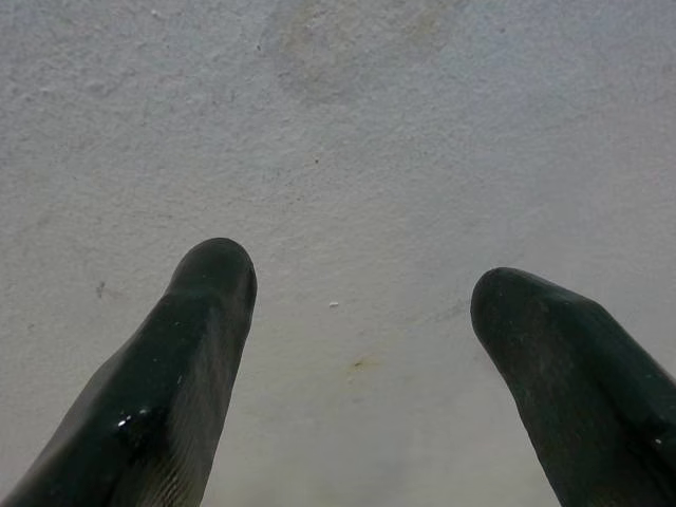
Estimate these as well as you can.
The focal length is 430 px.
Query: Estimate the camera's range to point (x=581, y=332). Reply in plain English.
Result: 69mm.
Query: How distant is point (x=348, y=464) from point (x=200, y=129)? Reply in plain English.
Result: Looks like 291mm.
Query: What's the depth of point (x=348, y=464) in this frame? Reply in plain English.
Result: Looks like 341mm.
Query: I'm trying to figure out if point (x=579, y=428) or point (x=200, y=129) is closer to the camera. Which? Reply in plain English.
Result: Point (x=579, y=428), by the look of it.
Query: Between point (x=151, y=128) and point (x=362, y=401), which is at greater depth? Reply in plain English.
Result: Point (x=362, y=401) is further.
